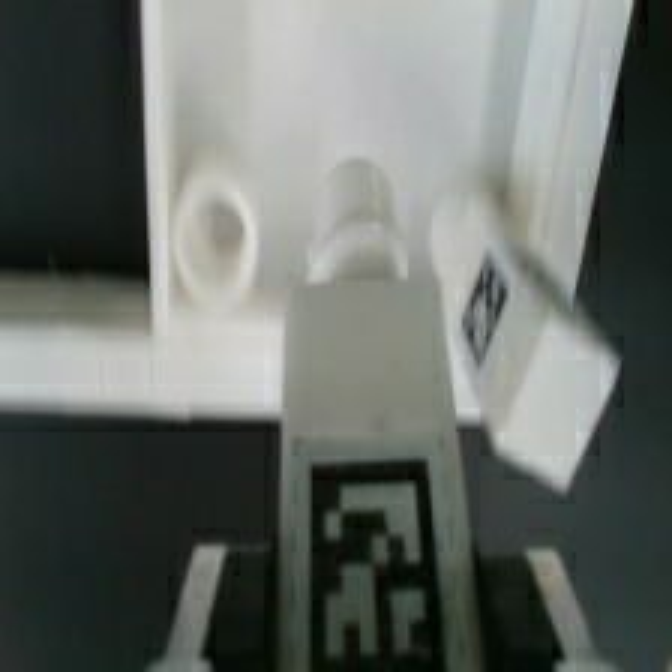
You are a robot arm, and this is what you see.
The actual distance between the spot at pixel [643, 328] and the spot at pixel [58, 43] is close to 12 inches.
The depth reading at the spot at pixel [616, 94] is 9 inches.
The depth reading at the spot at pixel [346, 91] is 8 inches.
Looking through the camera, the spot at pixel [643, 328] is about 10 inches away.
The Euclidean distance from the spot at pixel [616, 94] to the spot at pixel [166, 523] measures 10 inches.
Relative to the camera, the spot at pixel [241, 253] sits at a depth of 8 inches.
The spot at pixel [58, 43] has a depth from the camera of 7 inches.
